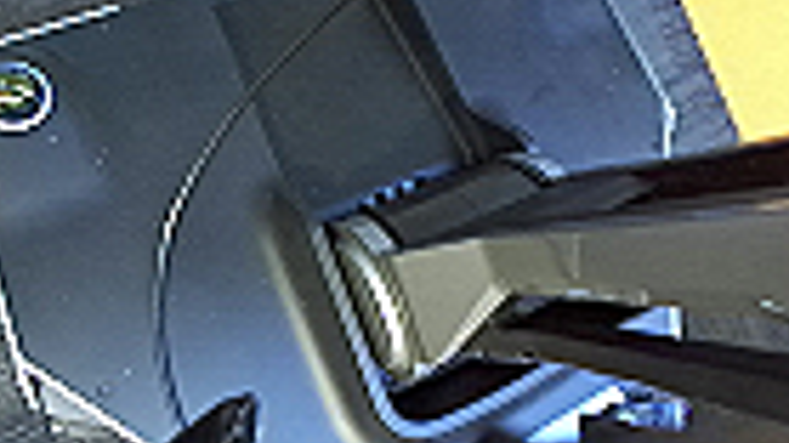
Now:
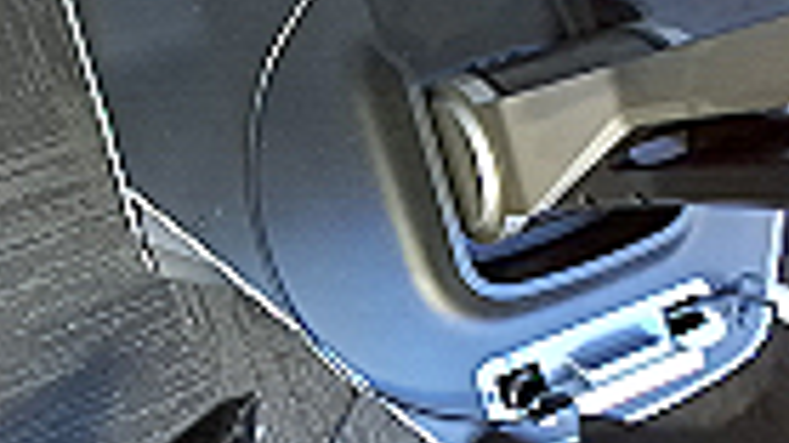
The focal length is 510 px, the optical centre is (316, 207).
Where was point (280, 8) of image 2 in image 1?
[184, 156]
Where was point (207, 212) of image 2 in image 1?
[113, 375]
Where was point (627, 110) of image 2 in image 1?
[501, 280]
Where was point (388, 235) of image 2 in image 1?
[305, 380]
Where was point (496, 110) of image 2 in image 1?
[391, 266]
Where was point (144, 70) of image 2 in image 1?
[40, 230]
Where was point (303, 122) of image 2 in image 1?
[211, 269]
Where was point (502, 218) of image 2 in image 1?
[411, 364]
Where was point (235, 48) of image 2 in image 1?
[138, 199]
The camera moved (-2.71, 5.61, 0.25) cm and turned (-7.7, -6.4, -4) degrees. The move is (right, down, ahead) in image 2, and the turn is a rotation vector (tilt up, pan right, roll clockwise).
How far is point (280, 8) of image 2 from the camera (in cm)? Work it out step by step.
Same point in image 1: (184, 156)
Lens distortion: small
Corrected for the turn = (184, 156) rotated by (7.7, 6.4, 4) degrees = (247, 80)
Shift in y = 80 − 8 = 72 px
Pixels from centre = 80 − 207 = -127 px
Depth = (focal length × move down − pixels from centre × move ahead) ÷ shift = (510 × 5.61 − (-127) × 0.25) ÷ 72 = (2861.1 − (-31.75)) ÷ 72 = 2892.85 ÷ 72 = 40.2 cm
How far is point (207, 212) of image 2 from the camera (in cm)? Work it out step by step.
Same point in image 1: (113, 375)
Lens distortion: small
Corrected for the turn = (113, 375) rotated by (7.7, 6.4, 4) degrees = (174, 286)
Shift in y = 286 − 212 = 74 px
Pixels from centre = 286 − 207 = 79 px
Depth = (focal length × move down − pixels from centre × move ahead) ÷ shift = (510 × 5.61 − 79 × 0.25) ÷ 74 = (2861.1 − 19.75) ÷ 74 = 2841.35 ÷ 74 = 38.4 cm
